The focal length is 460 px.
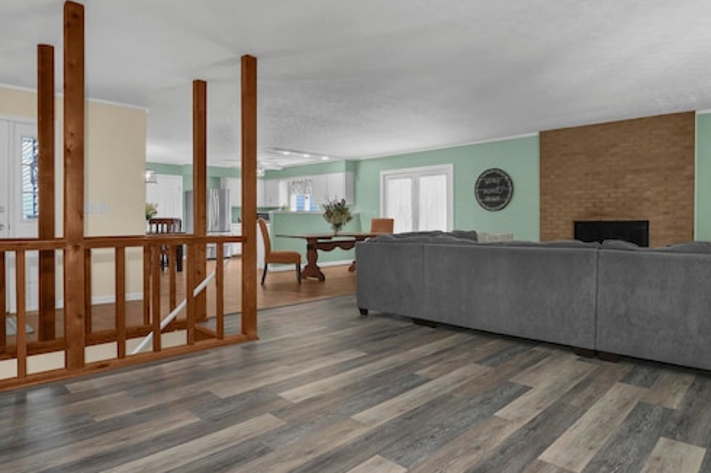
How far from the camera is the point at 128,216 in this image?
18.8 ft

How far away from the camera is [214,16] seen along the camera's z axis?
3211 millimetres

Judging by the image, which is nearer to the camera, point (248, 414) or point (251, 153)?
point (248, 414)

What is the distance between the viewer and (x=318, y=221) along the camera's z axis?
10312 millimetres

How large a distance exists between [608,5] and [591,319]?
2153 mm

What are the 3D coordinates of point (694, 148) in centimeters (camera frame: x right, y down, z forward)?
(449, -117, 585)

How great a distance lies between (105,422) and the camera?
234cm

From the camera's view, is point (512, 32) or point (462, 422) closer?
point (462, 422)

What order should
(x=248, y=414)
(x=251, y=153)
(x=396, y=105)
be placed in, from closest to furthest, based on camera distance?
(x=248, y=414), (x=251, y=153), (x=396, y=105)

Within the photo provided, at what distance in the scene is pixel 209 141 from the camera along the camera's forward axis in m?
8.17

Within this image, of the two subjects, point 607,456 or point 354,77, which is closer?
point 607,456

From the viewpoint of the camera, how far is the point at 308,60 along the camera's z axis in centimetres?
411

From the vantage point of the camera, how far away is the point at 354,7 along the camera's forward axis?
3.03 meters

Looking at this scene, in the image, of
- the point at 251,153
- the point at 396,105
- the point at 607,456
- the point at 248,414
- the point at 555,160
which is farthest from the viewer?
the point at 555,160

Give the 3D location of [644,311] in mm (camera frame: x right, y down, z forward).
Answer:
(1932, 496, 2999)

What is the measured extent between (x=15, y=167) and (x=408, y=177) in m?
6.67

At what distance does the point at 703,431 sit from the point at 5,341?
4.73 metres

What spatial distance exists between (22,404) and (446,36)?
366 centimetres

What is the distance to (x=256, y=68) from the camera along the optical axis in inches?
158

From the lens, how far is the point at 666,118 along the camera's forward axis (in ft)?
19.8

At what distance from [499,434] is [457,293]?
1.90 metres

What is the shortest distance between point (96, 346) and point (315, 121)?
4.01 metres

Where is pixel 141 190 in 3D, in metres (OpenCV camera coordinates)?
(-2.67, -0.58, 5.78)
